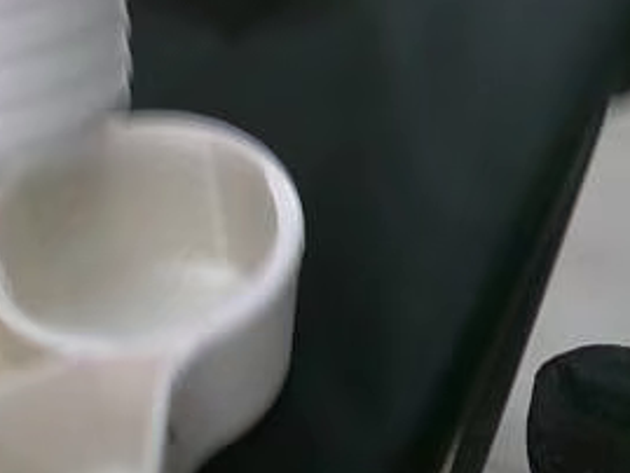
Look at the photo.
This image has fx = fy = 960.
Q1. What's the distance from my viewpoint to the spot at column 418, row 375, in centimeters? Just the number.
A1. 17.7

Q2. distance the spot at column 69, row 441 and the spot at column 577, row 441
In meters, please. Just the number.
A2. 0.070

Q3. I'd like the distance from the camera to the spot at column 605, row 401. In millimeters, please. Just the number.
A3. 93

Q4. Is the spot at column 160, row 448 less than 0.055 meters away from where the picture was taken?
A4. no

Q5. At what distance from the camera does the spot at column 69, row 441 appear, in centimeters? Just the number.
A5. 13.0

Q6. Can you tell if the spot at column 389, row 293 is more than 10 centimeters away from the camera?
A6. yes

